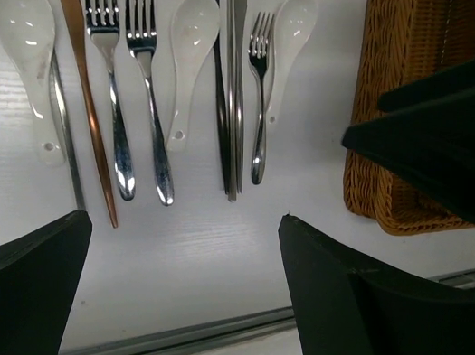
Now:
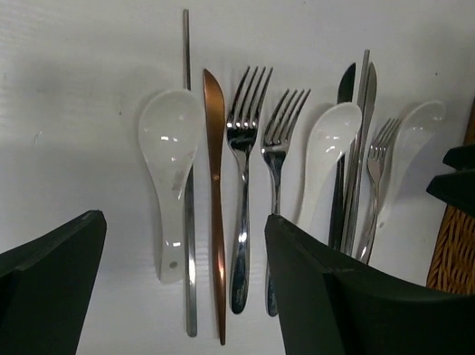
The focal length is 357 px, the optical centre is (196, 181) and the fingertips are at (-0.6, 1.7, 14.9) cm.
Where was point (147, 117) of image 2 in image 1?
out of view
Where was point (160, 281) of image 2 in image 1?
[42, 163]
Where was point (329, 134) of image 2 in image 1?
[190, 25]
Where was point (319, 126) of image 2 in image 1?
[178, 17]
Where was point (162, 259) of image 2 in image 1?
[37, 140]
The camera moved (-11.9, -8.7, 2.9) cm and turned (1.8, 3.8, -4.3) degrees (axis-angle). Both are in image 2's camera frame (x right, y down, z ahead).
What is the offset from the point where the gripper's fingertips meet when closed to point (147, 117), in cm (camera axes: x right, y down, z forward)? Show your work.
Match in image 1: out of view, so can't triangulate
Estimated depth: about 21.4 cm
Right of the camera = (x - centre x) * depth / focal length = (147 - 196) * 21.4 / 357 = -2.9 cm
Down from the camera = (y - centre y) * depth / focal length = (117 - 181) * 21.4 / 357 = -3.8 cm
From the fingertips = (right, down, depth) - fingertips = (-2.9, -3.8, 21.4) - (-0.6, 1.7, 14.9) = (-2.3, -5.5, 6.5) cm
Between the fingers? no
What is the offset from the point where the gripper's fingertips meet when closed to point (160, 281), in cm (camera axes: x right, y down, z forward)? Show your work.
Match in image 1: (42, 163)
Lens distortion: small
Corrected for the turn = (42, 163) rotated by (-1.8, -3.8, 4.3) degrees = (15, 161)
Disparity in x = 15 - 160 = -145 px
Pixels from centre = 15 - 196 = -181 px
Depth = (focal length * move right - pixels from centre * move ahead) / disparity = (357 * (-11.9) - (-181) * 2.9) / (-145) = (-4248.3 - (-524.9)) / (-145) = -3723.4 / (-145) = 25.7 cm
Right of the camera = (x - centre x) * depth / focal length = (160 - 196) * 25.7 / 357 = -2.6 cm
Down from the camera = (y - centre y) * depth / focal length = (281 - 181) * 25.7 / 357 = 7.2 cm
From the fingertips = (right, down, depth) - fingertips = (-2.6, 7.2, 25.7) - (-0.6, 1.7, 14.9) = (-2.0, 5.5, 10.8) cm
Between the fingers? no
